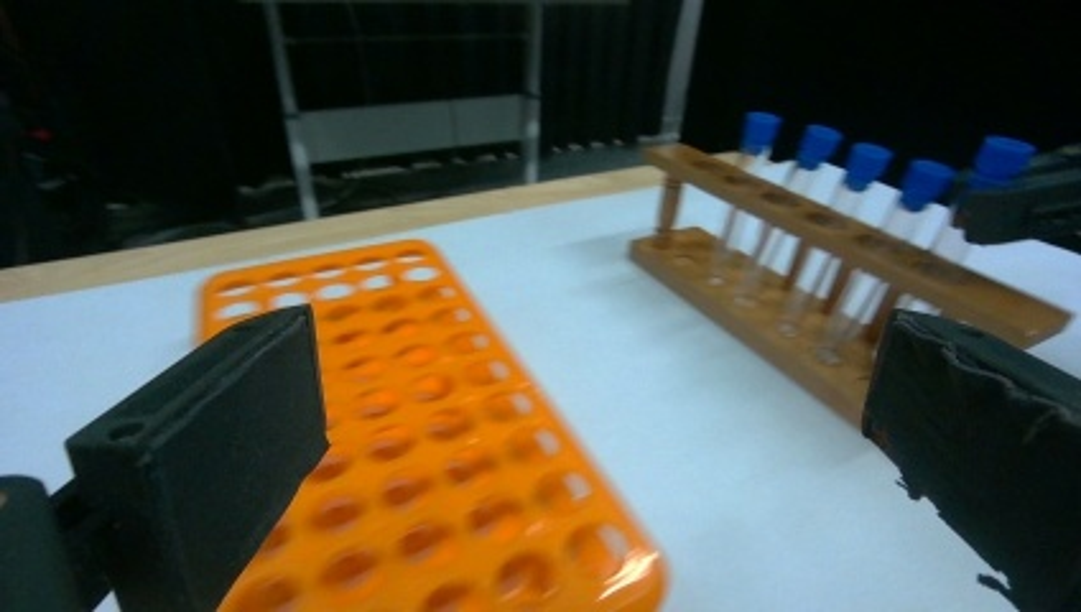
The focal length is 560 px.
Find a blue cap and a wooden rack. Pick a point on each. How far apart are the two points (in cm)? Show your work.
Blue cap: pixel (929, 174), depth ≈ 24.1 cm
Wooden rack: pixel (975, 299), depth ≈ 22.8 cm
Difference in the image plane ≈ 5.6 cm
Depth difference = 24.1 − 22.8 = 1.3 cm
Distance = √(difference in the image plane² + depth difference²) = √(5.6² + 1.3²) = 5.7 cm
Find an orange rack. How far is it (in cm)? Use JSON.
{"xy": [455, 513], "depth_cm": 17.4}
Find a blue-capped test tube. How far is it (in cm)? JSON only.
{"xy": [845, 197], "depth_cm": 27.7}
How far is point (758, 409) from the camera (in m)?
0.292
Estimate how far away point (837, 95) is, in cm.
121.7
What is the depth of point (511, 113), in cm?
187.2
